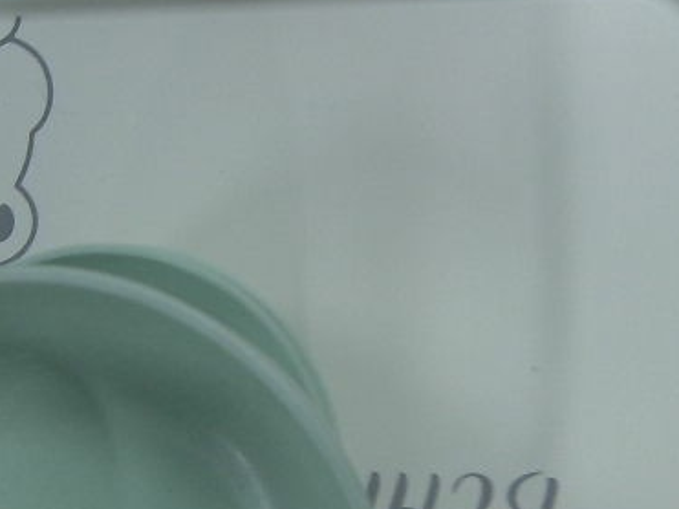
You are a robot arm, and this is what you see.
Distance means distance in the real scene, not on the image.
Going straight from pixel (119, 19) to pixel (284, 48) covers 6.5 cm.
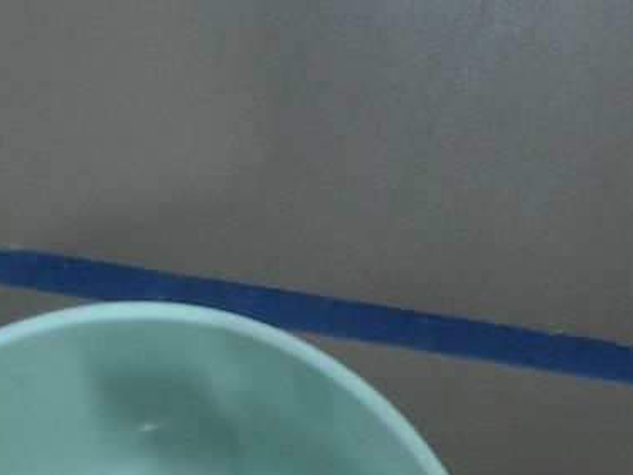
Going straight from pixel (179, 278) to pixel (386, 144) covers 6.1 cm.
